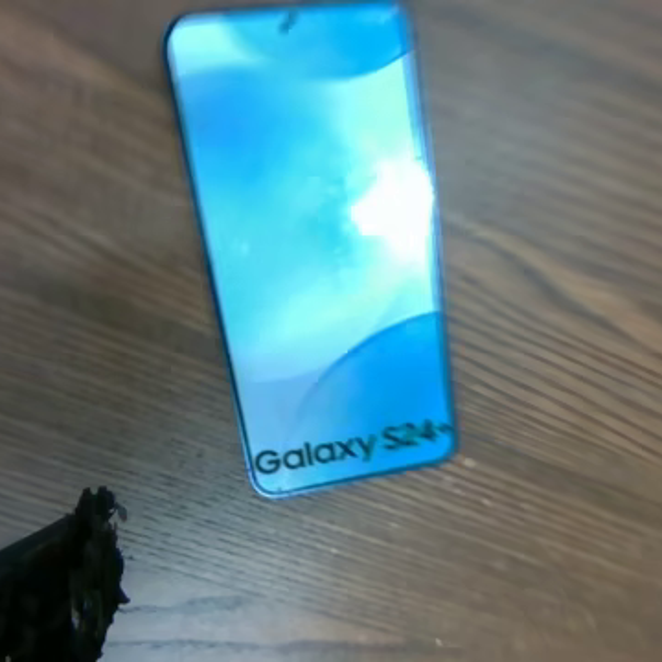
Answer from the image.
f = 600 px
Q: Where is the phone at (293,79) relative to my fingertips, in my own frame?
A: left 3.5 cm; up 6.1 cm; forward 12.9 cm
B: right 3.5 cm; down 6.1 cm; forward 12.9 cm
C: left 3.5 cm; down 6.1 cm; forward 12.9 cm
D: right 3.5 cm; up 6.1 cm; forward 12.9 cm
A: A
